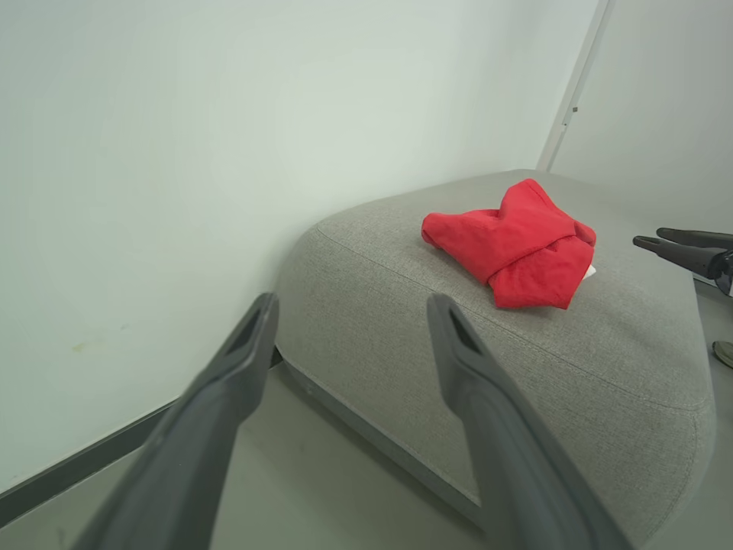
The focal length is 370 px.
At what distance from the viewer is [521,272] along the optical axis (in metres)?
0.414

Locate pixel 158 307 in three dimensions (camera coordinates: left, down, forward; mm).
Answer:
(264, 41, 457)

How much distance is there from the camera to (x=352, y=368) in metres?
0.504

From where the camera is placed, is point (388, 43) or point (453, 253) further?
point (388, 43)

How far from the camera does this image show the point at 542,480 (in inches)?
3.08

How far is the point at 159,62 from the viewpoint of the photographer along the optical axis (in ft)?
1.129

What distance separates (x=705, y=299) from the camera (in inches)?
59.97

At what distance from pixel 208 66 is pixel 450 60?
52.1 cm

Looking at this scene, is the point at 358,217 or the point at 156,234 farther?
the point at 358,217

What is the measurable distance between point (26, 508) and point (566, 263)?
0.694m

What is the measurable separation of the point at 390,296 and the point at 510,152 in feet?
3.534

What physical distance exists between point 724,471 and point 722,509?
0.400ft

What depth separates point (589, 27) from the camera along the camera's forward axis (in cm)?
139.4

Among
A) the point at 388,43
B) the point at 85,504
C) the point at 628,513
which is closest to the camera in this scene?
the point at 628,513

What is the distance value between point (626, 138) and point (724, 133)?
28.8 cm

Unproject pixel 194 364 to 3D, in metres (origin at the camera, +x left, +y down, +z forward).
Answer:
(0.263, 0.137, 0.549)

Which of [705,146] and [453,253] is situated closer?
[453,253]

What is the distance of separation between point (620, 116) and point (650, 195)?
0.312 metres

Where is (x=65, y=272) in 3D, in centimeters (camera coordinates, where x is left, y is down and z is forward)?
(29.9, -0.3, 35.1)

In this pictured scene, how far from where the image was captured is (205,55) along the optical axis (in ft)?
1.232

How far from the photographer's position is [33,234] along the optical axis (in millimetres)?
316

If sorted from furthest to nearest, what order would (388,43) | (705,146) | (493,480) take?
(705,146), (388,43), (493,480)

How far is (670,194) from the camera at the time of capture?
1367mm
